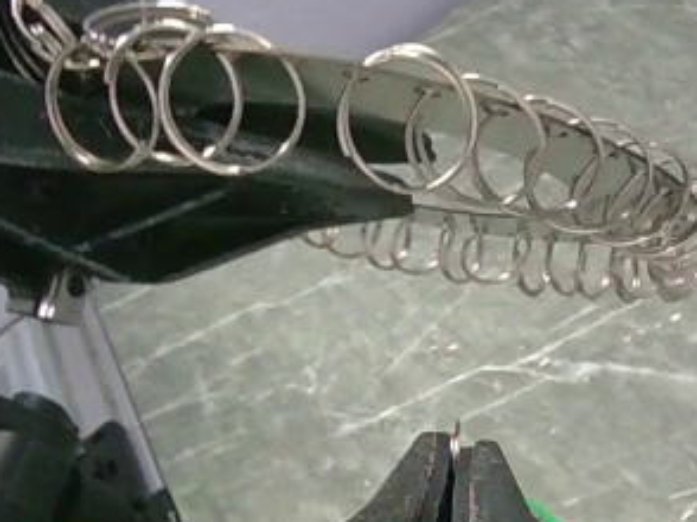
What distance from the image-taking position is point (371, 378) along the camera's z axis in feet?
2.027

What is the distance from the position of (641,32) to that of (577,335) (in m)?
0.272

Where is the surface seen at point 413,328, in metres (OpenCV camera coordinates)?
(0.044, 0.046, 0.626)

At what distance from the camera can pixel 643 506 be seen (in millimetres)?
464

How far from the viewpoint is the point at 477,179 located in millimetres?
159

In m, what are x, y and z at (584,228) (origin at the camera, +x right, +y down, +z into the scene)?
(0.044, -0.006, 0.170)

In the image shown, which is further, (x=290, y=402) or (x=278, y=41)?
(x=278, y=41)

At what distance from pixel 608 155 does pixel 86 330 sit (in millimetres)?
701

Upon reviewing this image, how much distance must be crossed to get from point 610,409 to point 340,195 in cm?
35.2

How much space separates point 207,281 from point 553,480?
0.364 meters

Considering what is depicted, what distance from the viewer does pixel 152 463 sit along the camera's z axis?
0.672 metres

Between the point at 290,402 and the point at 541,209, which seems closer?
the point at 541,209

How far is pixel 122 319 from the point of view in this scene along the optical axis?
79.7cm

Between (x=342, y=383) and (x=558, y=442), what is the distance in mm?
168

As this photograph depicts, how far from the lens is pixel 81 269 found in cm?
24.1

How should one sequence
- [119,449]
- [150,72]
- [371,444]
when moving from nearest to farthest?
1. [150,72]
2. [371,444]
3. [119,449]

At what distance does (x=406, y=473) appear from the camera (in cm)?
12.3

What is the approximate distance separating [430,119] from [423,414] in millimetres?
435

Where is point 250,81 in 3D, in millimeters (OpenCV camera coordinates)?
(-19, -36, 196)

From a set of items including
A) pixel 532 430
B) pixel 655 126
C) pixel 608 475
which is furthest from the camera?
pixel 655 126

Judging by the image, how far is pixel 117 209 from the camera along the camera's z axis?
0.228 meters

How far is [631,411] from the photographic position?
19.75 inches

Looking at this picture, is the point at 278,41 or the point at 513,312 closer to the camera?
the point at 513,312
